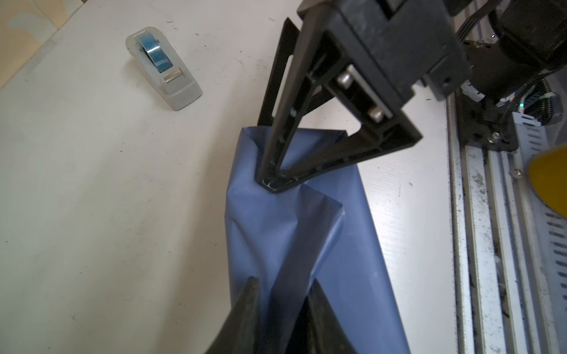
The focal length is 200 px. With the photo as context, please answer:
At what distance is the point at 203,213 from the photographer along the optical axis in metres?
0.247

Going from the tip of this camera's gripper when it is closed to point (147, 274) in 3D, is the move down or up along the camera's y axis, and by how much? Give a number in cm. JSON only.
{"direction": "down", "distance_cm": 5.3}

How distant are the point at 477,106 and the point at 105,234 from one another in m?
0.530

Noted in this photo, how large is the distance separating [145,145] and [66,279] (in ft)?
0.554

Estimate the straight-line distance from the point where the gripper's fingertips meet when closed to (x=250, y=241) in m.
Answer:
0.031

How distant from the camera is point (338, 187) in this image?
133mm

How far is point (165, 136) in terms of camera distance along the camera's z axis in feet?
0.943

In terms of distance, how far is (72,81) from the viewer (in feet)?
1.083

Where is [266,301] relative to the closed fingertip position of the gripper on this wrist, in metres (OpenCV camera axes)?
(-0.007, 0.006, 0.001)

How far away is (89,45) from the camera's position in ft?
1.188

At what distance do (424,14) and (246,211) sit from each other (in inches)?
4.82

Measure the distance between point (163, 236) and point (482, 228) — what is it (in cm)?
38.5

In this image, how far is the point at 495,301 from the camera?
210 millimetres

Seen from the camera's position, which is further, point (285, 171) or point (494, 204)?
point (494, 204)

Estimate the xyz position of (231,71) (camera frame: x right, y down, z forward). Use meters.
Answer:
(-0.087, -0.165, 0.332)

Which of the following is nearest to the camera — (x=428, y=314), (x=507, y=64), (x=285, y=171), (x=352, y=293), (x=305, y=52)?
(x=305, y=52)

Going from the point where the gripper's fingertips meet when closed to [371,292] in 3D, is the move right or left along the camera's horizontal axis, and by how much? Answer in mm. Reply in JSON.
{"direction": "right", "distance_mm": 47}

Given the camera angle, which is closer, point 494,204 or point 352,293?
point 352,293

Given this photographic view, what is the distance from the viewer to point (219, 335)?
0.061 metres

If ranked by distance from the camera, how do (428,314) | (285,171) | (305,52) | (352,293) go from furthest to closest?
(428,314), (285,171), (352,293), (305,52)

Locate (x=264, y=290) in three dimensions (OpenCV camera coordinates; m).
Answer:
(-0.009, 0.053, 0.099)

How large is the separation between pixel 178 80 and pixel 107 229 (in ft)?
0.664

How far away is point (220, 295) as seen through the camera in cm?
21.5

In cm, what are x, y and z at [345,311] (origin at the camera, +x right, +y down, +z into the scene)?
(3.2, 6.4, 10.1)

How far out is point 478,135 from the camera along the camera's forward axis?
0.275 metres

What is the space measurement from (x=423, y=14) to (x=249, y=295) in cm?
12.6

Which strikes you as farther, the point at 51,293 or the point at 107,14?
the point at 107,14
